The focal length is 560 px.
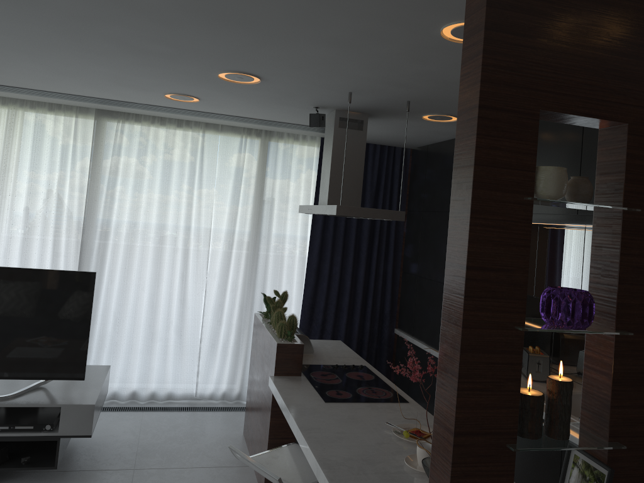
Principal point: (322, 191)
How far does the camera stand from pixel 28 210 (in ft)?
15.6

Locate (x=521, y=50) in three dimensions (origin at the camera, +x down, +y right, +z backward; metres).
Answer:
(-0.36, 0.51, -1.42)

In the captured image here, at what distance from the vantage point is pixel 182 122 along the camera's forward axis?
5131 mm

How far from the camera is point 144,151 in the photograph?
498 cm

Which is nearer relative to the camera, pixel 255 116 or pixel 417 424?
pixel 417 424

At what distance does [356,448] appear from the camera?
248 centimetres

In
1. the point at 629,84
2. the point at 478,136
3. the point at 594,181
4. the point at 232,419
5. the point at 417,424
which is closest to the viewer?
the point at 478,136

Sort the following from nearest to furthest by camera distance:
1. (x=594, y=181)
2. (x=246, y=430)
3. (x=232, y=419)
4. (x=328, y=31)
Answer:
1. (x=328, y=31)
2. (x=594, y=181)
3. (x=246, y=430)
4. (x=232, y=419)

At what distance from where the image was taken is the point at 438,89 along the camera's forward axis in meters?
3.13

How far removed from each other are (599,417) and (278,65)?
7.05 ft

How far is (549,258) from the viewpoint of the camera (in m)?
4.11

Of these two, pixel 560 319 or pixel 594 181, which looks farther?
pixel 594 181

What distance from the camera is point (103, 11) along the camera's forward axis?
2.33m

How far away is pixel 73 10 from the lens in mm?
2343

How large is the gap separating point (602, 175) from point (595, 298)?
34 centimetres

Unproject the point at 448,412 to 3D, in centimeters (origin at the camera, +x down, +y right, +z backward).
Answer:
(55, 31, -138)

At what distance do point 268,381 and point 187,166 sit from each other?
227 cm

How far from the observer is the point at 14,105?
4.75 m

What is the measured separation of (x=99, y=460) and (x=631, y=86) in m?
3.90

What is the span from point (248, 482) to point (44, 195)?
2.95 metres

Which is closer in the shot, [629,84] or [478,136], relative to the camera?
[478,136]

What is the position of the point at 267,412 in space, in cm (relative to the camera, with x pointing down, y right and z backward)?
(142, -35, -358)

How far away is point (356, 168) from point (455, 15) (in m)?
2.01
